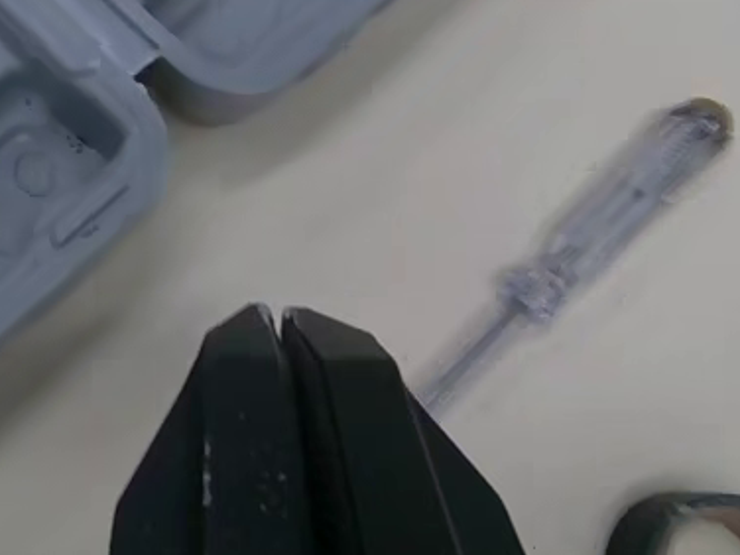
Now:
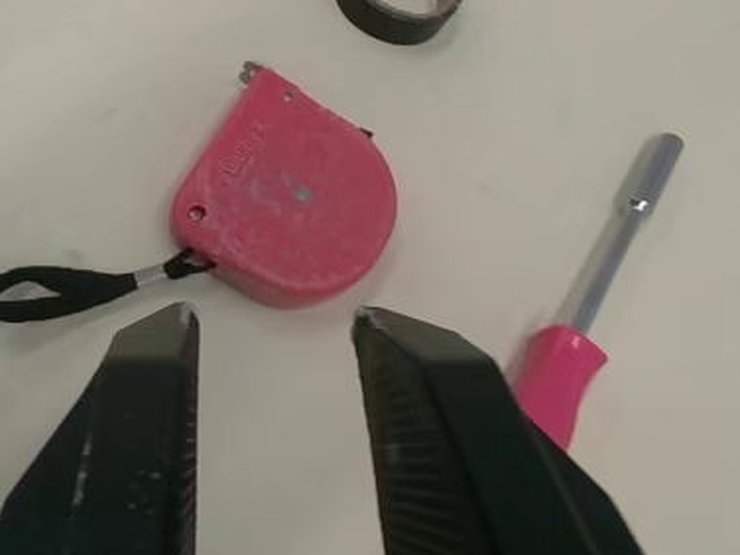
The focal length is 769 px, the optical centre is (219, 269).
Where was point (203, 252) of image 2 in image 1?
out of view
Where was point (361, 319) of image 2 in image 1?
on the gripper
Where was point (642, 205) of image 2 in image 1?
out of view
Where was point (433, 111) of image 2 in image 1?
out of view
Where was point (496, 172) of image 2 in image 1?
out of view
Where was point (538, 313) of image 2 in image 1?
out of view
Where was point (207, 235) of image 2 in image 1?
out of view
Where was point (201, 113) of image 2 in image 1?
out of view
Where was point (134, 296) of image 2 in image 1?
out of view
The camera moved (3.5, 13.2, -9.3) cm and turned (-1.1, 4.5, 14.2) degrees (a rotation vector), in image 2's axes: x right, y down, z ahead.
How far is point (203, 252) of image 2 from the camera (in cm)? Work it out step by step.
In image 1: out of view, so can't triangulate
Depth by eye ≈ 20.7 cm
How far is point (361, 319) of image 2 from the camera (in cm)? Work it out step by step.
In image 1: it moves with the camera, so can't triangulate
Depth by eye ≈ 9.8 cm
